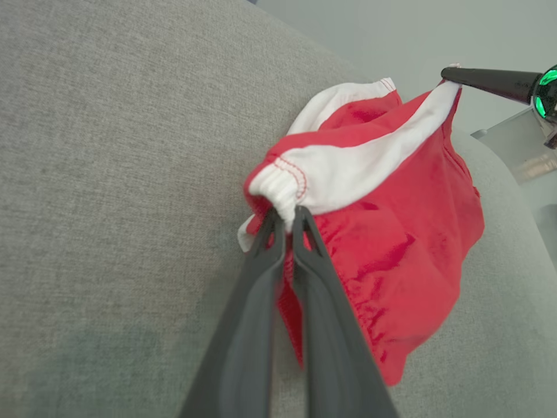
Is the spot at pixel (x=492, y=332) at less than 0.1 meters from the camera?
No
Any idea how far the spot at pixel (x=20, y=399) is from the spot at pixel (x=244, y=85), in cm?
19.4 centimeters
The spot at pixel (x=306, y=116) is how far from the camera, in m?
0.201 meters
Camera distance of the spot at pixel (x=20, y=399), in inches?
3.6 inches
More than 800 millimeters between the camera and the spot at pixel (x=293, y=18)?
No
